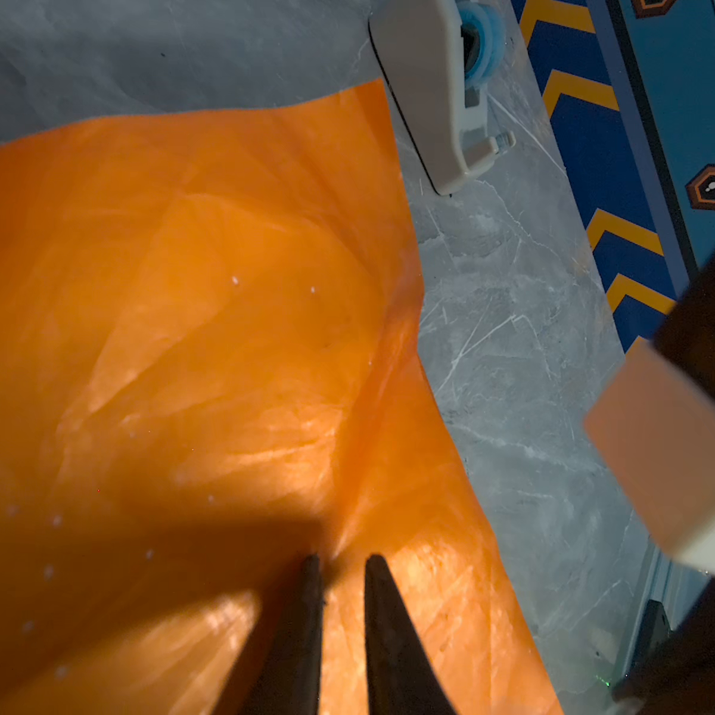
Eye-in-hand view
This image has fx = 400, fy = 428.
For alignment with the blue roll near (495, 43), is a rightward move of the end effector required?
yes
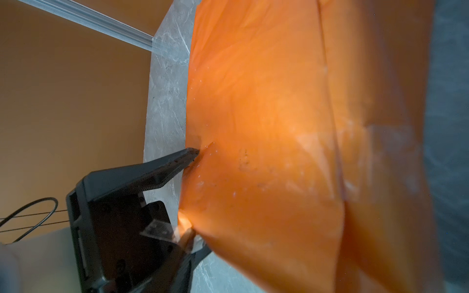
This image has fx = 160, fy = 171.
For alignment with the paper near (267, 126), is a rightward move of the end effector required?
yes
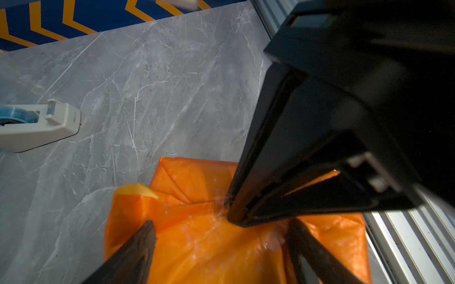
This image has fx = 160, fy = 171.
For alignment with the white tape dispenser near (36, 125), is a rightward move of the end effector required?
no
